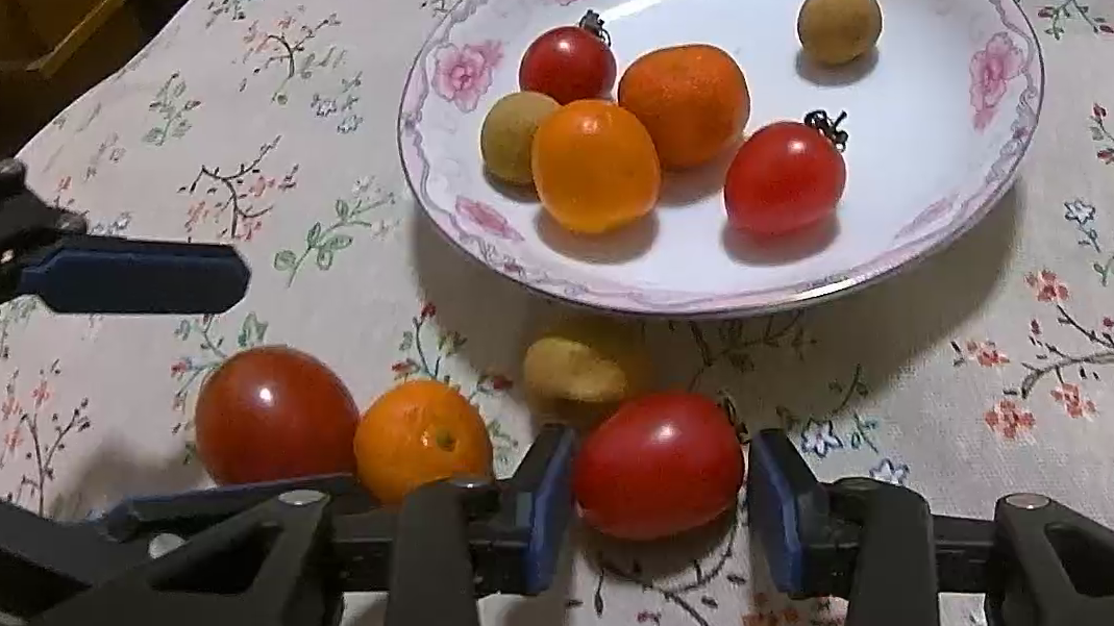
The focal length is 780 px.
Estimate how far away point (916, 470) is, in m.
0.16
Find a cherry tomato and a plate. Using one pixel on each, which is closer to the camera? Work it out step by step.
Cherry tomato: pixel (659, 466), depth ~ 13.4 cm
Plate: pixel (997, 190), depth ~ 15.7 cm
Depths: 13.4 < 15.7
Answer: cherry tomato
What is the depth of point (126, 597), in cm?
5.6
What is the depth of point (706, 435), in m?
0.14
